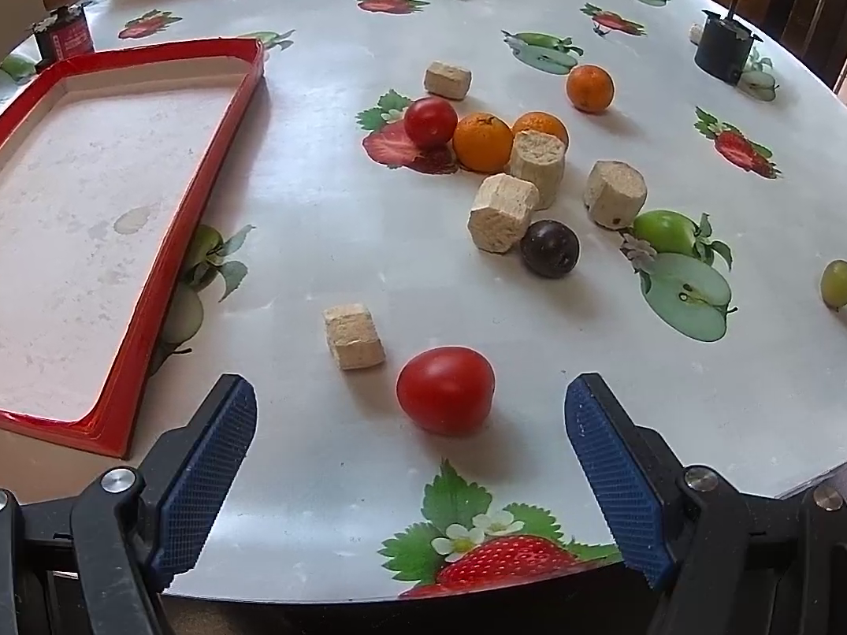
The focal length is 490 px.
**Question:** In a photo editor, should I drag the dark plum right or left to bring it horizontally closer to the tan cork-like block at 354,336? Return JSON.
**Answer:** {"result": "left"}

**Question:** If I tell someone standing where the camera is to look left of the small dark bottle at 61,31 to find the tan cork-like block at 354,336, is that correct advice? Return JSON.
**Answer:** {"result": "no"}

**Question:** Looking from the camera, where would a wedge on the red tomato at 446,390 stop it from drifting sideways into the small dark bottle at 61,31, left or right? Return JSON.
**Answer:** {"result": "left"}

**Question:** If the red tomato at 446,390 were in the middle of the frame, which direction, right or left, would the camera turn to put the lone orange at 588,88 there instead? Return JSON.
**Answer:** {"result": "right"}

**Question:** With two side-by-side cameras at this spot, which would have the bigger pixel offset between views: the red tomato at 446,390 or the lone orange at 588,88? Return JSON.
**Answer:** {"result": "the red tomato"}

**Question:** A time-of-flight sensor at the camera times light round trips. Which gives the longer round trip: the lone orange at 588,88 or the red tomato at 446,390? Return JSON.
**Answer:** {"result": "the lone orange"}

